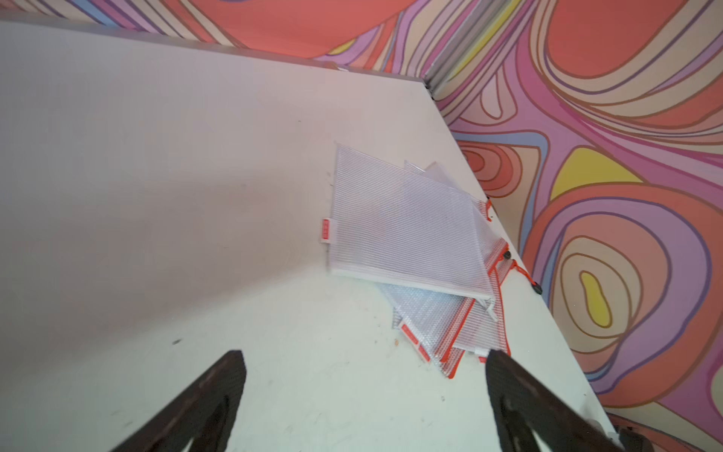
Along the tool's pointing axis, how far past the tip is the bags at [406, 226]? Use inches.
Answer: 9.7in
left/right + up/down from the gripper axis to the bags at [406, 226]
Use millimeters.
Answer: right by 61mm, down by 74mm
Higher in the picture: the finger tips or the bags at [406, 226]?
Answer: the bags at [406, 226]
